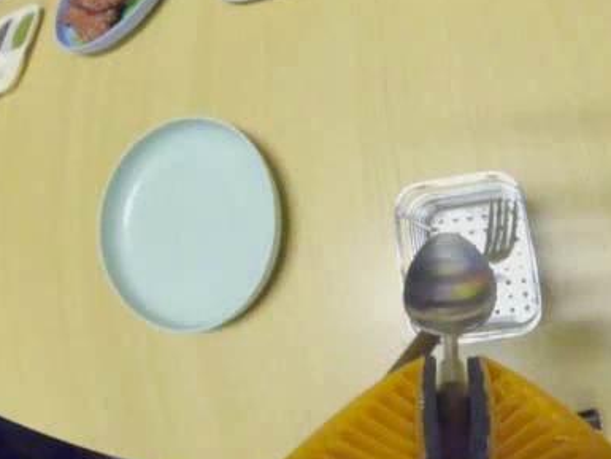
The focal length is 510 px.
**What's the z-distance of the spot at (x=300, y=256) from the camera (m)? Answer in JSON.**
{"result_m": 0.419}

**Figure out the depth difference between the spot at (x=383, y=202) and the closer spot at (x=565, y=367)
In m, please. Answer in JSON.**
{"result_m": 0.083}

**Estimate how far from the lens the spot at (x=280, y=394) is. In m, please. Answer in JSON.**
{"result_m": 0.411}

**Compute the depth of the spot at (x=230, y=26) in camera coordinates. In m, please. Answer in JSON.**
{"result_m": 0.497}

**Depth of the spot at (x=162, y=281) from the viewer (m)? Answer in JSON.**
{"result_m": 0.471}

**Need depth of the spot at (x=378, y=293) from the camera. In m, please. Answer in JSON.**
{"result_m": 0.385}

